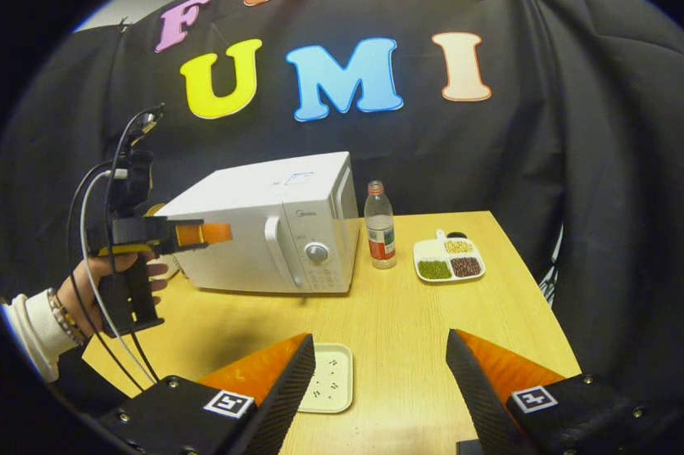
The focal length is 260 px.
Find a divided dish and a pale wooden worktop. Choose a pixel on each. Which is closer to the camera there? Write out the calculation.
Divided dish: pixel (450, 259), depth ~ 57.9 cm
Pale wooden worktop: pixel (417, 338), depth ~ 41.8 cm
Comparison: 41.8 < 57.9
Closer to the camera: pale wooden worktop
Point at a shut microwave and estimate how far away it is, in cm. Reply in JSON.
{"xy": [269, 223], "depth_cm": 42.2}
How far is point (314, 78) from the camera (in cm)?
66.6
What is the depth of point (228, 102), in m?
0.67
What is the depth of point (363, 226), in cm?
77.0
